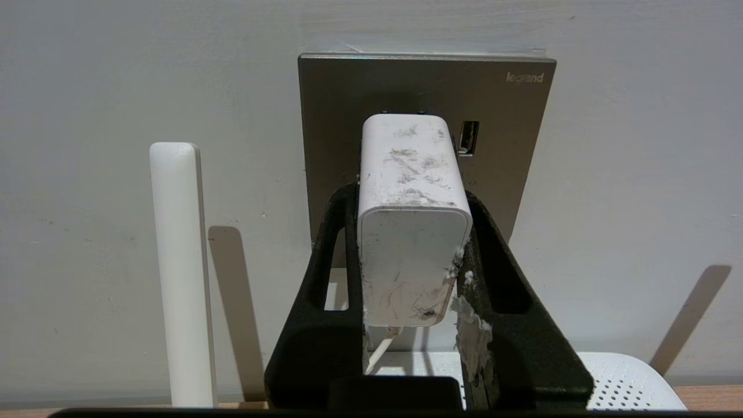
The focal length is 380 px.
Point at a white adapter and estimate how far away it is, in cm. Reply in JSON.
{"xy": [414, 208], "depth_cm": 9.6}
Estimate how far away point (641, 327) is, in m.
0.204
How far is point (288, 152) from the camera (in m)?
0.143
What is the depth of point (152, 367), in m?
0.203
